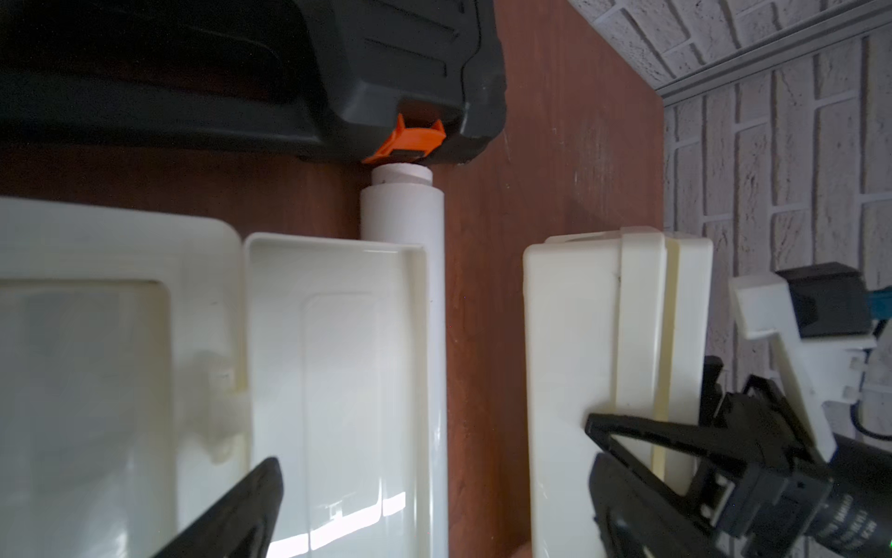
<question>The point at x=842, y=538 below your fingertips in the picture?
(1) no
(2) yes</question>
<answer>2</answer>
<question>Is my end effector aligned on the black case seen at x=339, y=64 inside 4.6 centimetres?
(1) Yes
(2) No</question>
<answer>2</answer>
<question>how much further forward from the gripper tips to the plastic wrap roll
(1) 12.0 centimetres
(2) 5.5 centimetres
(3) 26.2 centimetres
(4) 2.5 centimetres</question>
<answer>1</answer>
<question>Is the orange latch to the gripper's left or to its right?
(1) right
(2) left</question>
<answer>2</answer>
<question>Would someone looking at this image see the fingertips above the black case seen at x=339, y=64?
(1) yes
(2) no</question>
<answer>2</answer>
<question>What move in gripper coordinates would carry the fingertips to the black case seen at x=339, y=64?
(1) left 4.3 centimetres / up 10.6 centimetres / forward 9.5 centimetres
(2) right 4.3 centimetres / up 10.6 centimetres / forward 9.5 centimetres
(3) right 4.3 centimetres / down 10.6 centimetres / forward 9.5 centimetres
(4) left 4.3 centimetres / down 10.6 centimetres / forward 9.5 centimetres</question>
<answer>1</answer>
